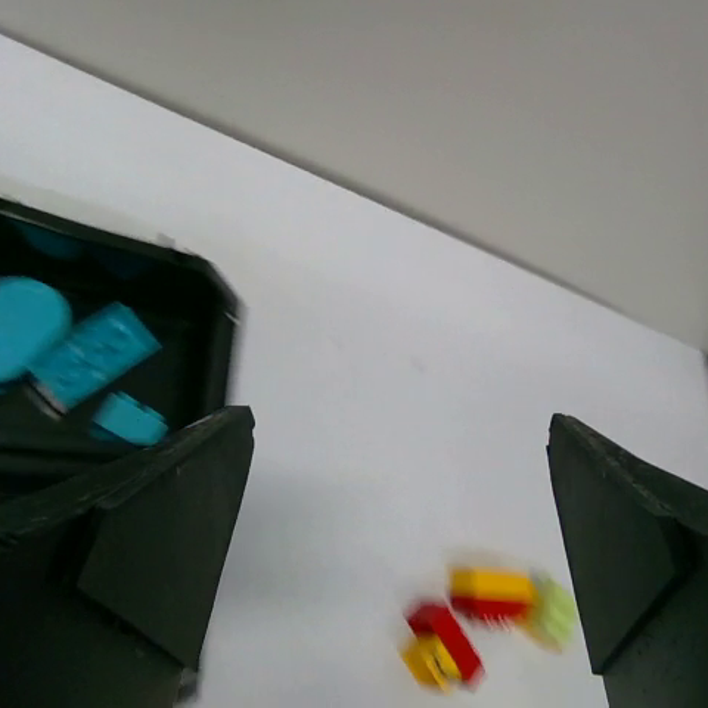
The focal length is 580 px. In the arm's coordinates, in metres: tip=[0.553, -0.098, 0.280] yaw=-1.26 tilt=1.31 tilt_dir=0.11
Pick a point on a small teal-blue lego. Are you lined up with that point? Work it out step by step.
Small teal-blue lego: at (111, 342)
Where the gripper would land if lowered straight down: (148, 509)
Offset right in the picture ≈ -0.041 m
Offset up in the picture ≈ 0.091 m
Picture right, in the arm's axes = (cos(yaw), sin(yaw)) = (cos(-1.26), sin(-1.26)) = (0.306, -0.952)
Picture up, in the arm's axes = (-sin(yaw), cos(yaw)) = (0.952, 0.306)
Move = offset right * picture right + offset up * picture up = -0.041 * (0.306, -0.952) + 0.091 * (0.952, 0.306) = (0.074, 0.067) m
New position = tip + move = (0.553, -0.098) + (0.074, 0.067) = (0.627, -0.031) m
Distance to move = sqrt(0.074^2 + 0.067^2) = 0.100 m
Lined up (within 0.02 m)? 0.100 >= 0.02, so no
